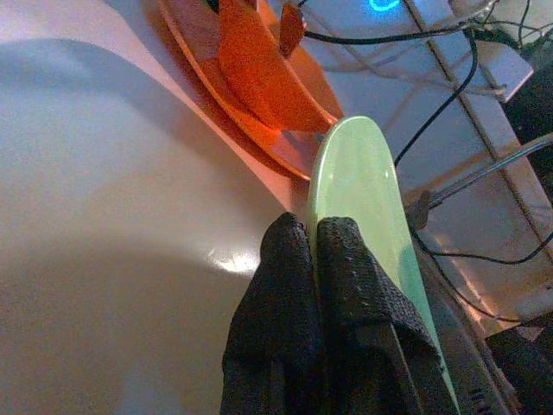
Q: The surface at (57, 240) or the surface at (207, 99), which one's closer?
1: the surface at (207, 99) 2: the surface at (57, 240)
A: 2
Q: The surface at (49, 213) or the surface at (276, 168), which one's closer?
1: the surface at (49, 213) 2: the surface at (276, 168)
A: 1
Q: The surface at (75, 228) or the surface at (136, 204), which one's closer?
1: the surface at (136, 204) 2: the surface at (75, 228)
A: 2
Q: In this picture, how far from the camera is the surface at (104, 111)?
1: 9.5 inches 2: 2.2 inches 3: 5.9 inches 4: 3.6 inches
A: 3
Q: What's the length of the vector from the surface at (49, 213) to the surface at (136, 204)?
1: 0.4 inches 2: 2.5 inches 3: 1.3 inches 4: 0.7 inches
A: 3
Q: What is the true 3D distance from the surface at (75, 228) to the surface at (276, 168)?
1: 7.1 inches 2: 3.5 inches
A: 1
